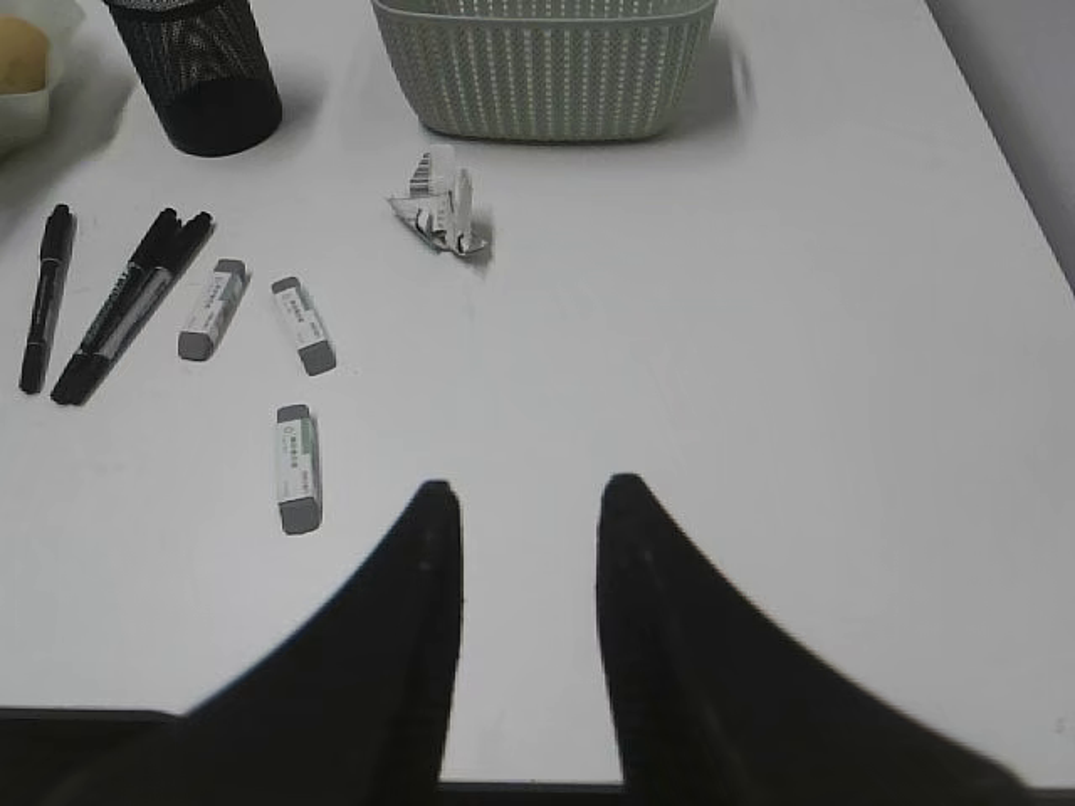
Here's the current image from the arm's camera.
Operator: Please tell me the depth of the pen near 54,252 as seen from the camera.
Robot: 453 mm
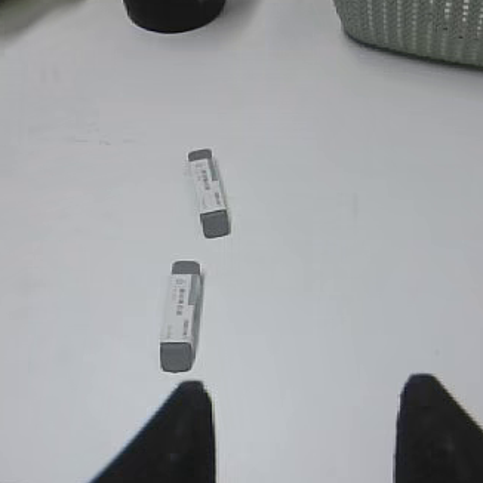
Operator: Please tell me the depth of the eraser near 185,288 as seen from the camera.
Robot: 381 mm
